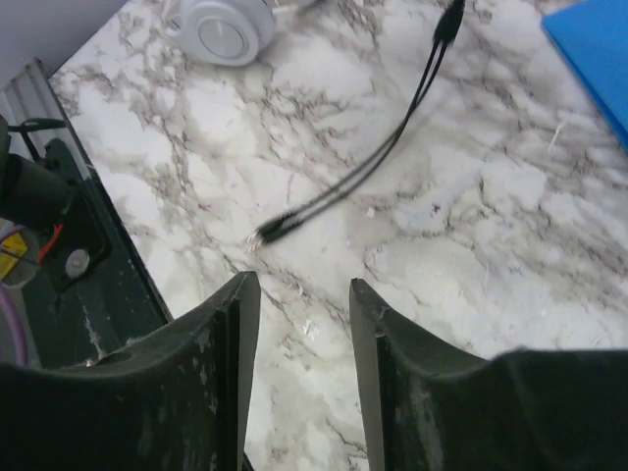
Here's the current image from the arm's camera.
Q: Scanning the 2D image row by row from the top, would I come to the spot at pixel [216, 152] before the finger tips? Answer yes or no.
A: yes
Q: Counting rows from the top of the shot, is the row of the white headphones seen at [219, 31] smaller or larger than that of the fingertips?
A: smaller
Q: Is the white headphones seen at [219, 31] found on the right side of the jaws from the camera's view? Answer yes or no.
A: no
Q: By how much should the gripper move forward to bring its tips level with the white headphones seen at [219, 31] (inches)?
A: 11.1 inches
